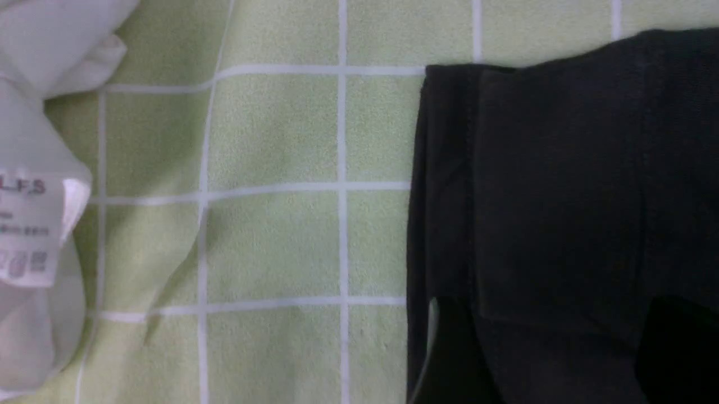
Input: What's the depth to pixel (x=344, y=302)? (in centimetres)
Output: Roughly 17.4 centimetres.
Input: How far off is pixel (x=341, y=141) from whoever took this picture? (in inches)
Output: It's roughly 6.9 inches from the lens.
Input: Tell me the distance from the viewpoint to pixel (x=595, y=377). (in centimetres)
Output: 16.8 centimetres or so.
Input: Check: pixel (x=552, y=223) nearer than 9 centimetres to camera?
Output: no
